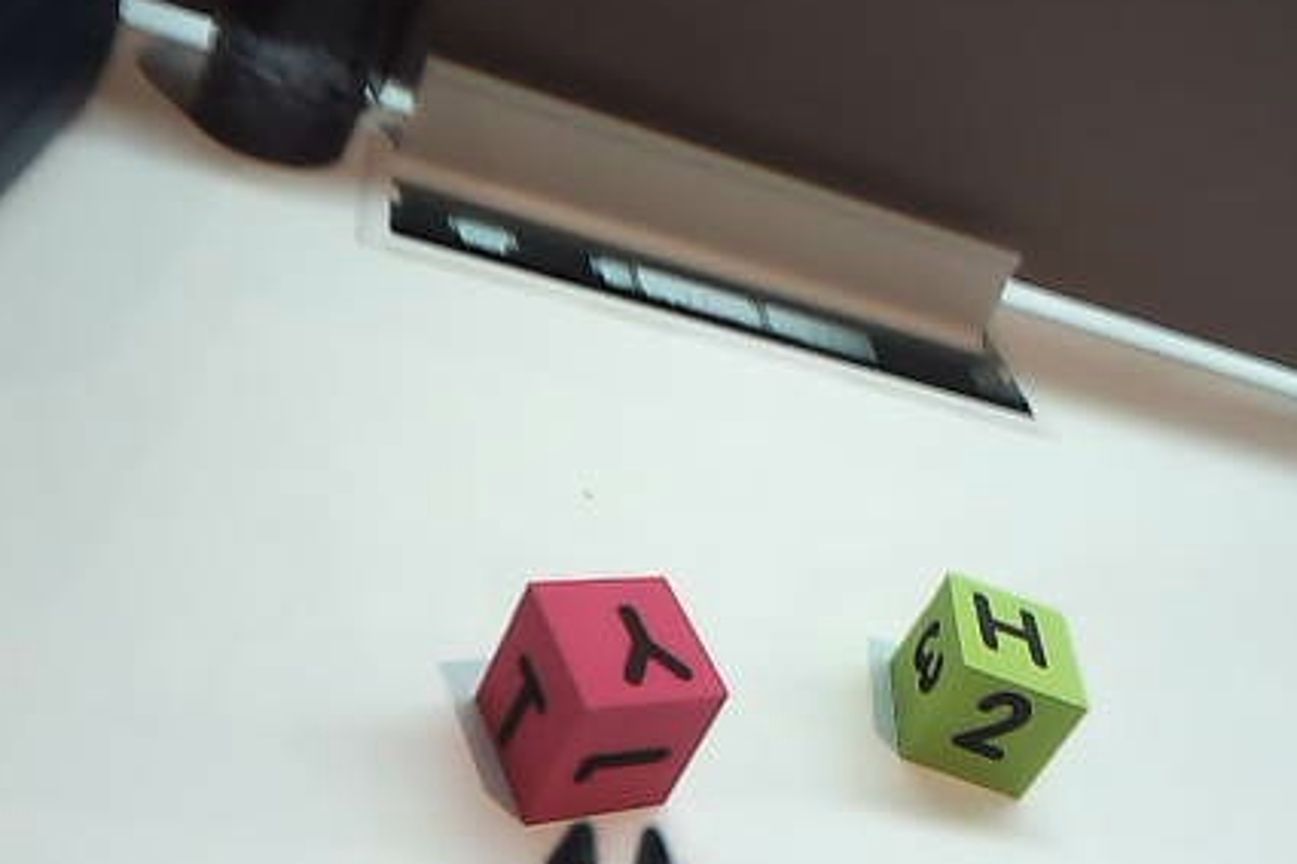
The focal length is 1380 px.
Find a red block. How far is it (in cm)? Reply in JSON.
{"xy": [602, 691], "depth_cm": 39.4}
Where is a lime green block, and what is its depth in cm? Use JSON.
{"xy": [987, 688], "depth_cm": 48.5}
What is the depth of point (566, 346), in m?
0.643
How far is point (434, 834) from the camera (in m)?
0.394
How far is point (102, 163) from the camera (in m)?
0.609
